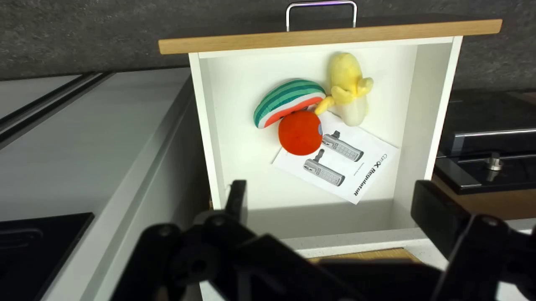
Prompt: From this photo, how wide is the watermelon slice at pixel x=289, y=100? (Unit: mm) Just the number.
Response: 49

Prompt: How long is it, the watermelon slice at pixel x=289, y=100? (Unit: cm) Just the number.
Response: 12.5

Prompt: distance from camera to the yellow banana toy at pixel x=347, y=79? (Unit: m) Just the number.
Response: 0.505

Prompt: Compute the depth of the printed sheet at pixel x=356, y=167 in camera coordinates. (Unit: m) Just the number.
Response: 0.640

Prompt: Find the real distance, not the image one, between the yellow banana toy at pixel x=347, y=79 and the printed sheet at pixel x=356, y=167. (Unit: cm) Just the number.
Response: 20.9

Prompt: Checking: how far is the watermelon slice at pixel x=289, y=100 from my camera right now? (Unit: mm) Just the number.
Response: 512

